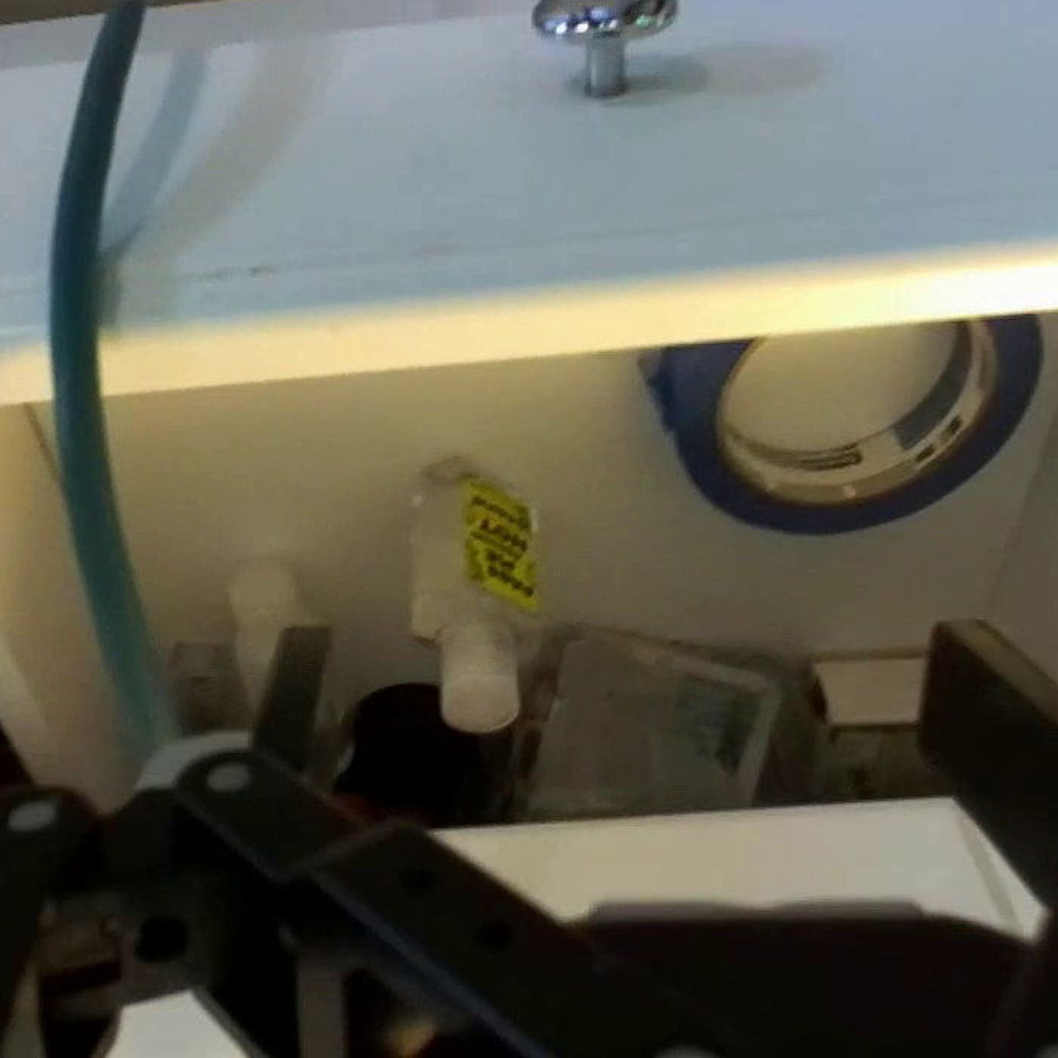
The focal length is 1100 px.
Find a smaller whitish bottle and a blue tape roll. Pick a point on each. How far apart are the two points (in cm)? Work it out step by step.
Smaller whitish bottle: pixel (472, 538), depth ≈ 35.0 cm
Blue tape roll: pixel (693, 370), depth ≈ 32.1 cm
Difference in the image plane ≈ 8.0 cm
Depth difference = 35.0 - 32.1 = 2.9 cm
Total distance = sqrt(difference in the image plane^2 + depth difference^2) = sqrt(8.0^2 + 2.9^2) = 8.5 cm
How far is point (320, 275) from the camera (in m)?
0.205
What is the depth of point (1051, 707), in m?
0.130
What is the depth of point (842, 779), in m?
0.435
